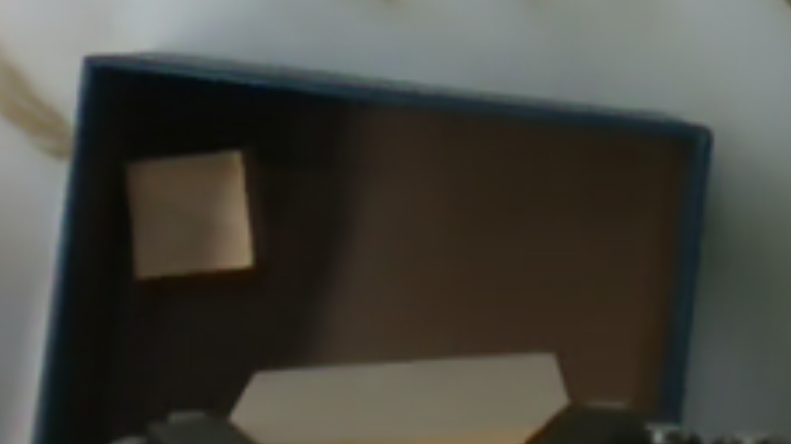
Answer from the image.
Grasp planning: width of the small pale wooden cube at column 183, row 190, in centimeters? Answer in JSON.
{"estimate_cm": 3.0}

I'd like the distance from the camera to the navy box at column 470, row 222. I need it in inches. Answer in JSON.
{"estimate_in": 16.9}

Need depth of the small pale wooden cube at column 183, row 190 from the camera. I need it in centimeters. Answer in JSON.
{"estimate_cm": 40.2}

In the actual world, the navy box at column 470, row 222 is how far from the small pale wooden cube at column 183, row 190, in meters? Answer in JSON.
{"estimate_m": 0.080}

